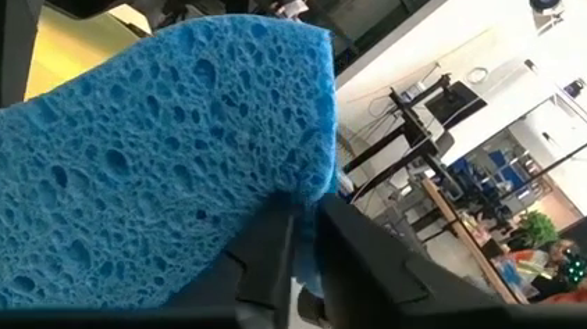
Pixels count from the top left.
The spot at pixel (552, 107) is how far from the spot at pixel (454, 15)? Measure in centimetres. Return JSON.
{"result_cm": 123}
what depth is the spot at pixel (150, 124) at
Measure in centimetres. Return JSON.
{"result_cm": 10}
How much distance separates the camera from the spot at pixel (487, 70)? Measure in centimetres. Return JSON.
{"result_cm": 443}
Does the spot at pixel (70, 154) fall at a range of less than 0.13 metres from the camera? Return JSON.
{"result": true}
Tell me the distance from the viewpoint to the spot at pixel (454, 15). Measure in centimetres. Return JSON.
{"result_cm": 437}
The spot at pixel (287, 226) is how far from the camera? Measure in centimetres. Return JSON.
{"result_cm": 9}
